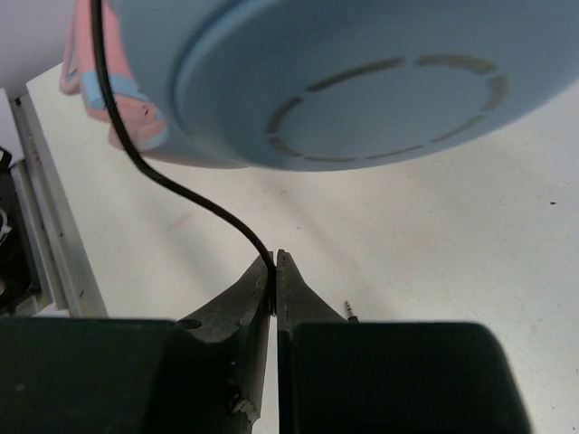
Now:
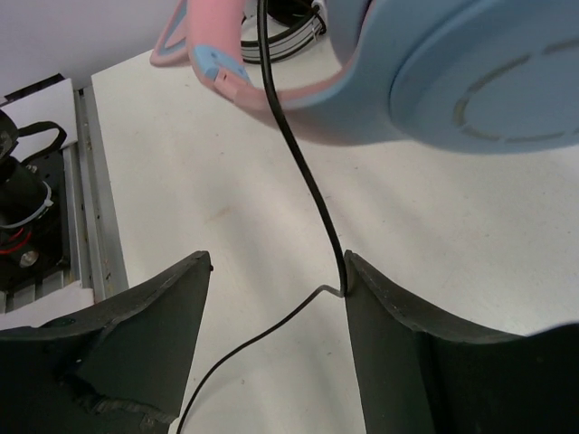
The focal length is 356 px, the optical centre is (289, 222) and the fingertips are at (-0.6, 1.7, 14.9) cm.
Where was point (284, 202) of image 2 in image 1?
[241, 203]
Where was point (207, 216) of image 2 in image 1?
[169, 224]
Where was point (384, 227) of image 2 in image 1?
[337, 215]
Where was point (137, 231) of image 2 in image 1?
[102, 246]
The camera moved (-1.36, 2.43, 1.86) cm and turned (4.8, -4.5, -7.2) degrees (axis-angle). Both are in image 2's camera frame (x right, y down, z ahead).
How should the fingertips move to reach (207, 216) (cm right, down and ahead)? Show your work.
Same point in image 1: (169, 224)
Lens distortion: small
Corrected for the turn = (169, 224) rotated by (-4.8, 4.5, 7.2) degrees = (198, 240)
Shift in y = 240 - 216 = 24 px
Pixels from centre = 240 - 222 = 18 px
Depth = (focal length * move down - pixels from centre * move ahead) / shift = (356 * 2.43 - 18 * 1.86) / 24 = (865.08 - 33.48) / 24 = 831.6 / 24 = 34.6 cm
Right of the camera = (x - centre x) * depth / focal length = (207 - 289) * 34.6 / 356 = -8.0 cm
Down from the camera = (y - centre y) * depth / focal length = (216 - 222) * 34.6 / 356 = -0.6 cm
From the fingertips = (right, down, depth) - fingertips = (-8.0, -0.6, 34.6) - (-0.6, 1.7, 14.9) = (-7.4, -2.3, 19.7) cm
Between the fingers? no
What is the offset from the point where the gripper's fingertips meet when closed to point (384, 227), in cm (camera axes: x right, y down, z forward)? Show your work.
Same point in image 1: (337, 215)
Lens distortion: small
Corrected for the turn = (337, 215) rotated by (-4.8, 4.5, 7.2) degrees = (365, 253)
Shift in y = 253 - 227 = 26 px
Pixels from centre = 253 - 222 = 31 px
Depth = (focal length * move down - pixels from centre * move ahead) / shift = (356 * 2.43 - 31 * 1.86) / 26 = (865.08 - 57.66) / 26 = 807.42 / 26 = 31.1 cm
Right of the camera = (x - centre x) * depth / focal length = (384 - 289) * 31.1 / 356 = 8.3 cm
Down from the camera = (y - centre y) * depth / focal length = (227 - 222) * 31.1 / 356 = 0.4 cm
From the fingertips = (right, down, depth) - fingertips = (8.3, 0.4, 31.1) - (-0.6, 1.7, 14.9) = (8.9, -1.3, 16.2) cm
Between the fingers? no
